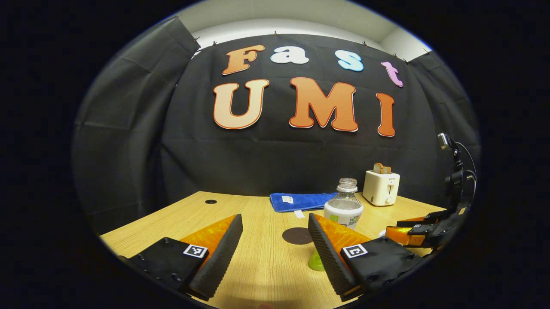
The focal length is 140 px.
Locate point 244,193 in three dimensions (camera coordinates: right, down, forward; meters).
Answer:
(-0.160, 0.213, 0.666)

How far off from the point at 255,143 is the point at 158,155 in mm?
639

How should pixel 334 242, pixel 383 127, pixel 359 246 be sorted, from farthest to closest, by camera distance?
pixel 383 127 > pixel 334 242 > pixel 359 246

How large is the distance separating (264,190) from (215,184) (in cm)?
26.2

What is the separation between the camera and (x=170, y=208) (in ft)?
1.274

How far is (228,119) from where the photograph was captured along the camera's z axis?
2.134 feet

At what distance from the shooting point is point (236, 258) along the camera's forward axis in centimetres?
21.6

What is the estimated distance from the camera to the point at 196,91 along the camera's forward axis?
0.647m

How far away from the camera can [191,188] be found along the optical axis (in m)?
0.667

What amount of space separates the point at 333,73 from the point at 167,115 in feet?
3.539

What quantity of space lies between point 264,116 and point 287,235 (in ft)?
1.903

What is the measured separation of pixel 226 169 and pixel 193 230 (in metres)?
0.402

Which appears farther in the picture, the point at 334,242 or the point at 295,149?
the point at 295,149

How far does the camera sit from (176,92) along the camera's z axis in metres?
0.644

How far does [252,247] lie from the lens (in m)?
0.264

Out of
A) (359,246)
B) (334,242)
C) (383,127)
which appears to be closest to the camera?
(359,246)

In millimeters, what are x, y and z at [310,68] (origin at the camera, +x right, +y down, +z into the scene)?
(205, -594, 628)

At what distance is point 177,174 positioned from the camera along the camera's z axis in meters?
0.662

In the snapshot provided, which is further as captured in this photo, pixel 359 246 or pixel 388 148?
pixel 388 148

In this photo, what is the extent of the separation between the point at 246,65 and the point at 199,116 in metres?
0.449

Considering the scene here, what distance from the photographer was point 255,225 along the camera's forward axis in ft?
1.249

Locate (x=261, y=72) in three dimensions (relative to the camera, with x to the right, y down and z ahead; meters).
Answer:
(-0.080, -0.543, 0.639)

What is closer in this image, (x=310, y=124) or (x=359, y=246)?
(x=359, y=246)
